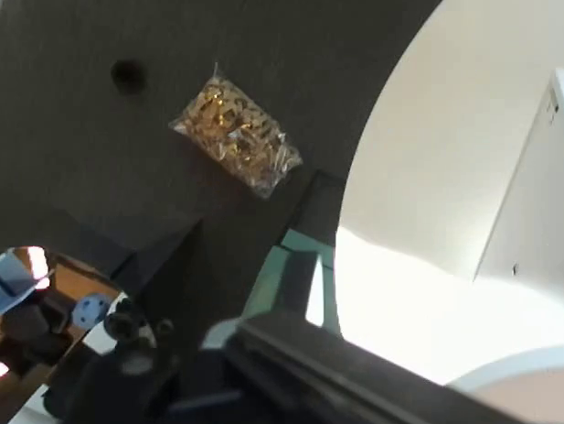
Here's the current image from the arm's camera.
What's the distance from my viewpoint to the point at (153, 70)?
Answer: 1.55 metres.
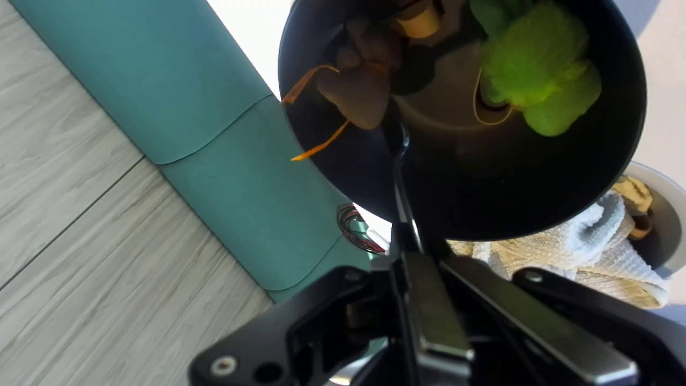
What's the distance from my viewpoint to the point at (256, 303)?
Answer: 1.86 metres.
